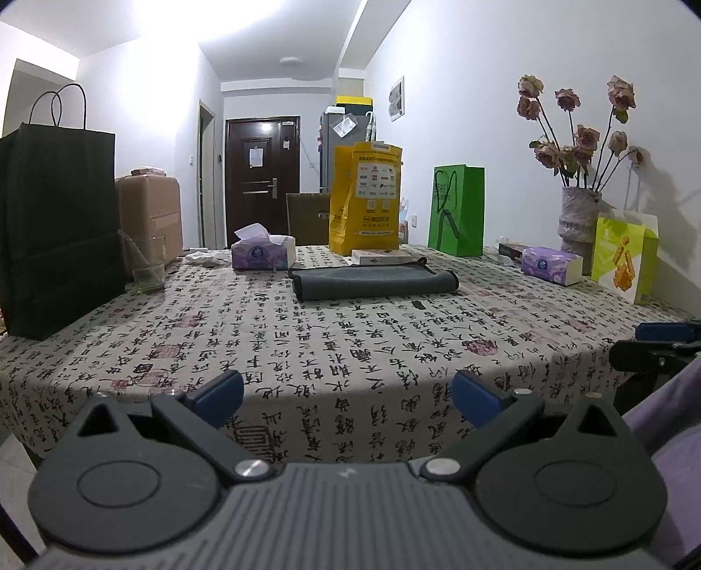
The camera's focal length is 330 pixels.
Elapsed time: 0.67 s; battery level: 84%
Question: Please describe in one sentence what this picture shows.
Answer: The picture shows an indoor room, viewed from above a gripper, with a table covered by a patterned cloth on which bags, boxes, tissue packs and a vase of flowers are arranged.

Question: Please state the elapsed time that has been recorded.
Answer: 0.67 s

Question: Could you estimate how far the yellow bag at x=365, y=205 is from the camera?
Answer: 0.836 meters

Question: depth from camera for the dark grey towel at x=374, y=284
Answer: 0.543 meters

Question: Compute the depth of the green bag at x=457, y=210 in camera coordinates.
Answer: 0.891 meters

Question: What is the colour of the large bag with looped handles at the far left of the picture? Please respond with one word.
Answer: Black

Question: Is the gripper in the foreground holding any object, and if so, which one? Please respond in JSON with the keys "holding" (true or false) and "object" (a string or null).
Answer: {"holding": false, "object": null}

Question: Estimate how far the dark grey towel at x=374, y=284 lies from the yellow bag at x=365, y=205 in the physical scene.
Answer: 0.364 meters

